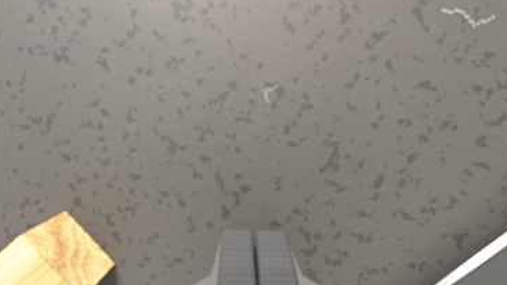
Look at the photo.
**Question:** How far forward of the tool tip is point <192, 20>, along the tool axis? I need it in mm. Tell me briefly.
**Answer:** Approximately 15 mm.

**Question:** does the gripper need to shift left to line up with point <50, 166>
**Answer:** Yes.

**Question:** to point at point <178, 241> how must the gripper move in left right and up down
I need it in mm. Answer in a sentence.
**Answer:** Translate 23 mm left and 4 mm up.

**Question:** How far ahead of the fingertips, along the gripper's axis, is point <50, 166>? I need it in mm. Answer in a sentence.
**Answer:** Point <50, 166> is 11 mm ahead.

